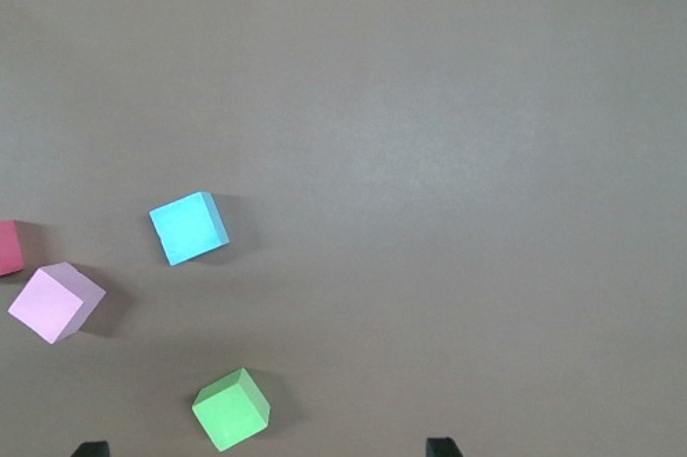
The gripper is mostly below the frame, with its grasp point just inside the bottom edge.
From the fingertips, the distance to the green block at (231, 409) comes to 429 millimeters.
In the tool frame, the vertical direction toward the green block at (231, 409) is down.
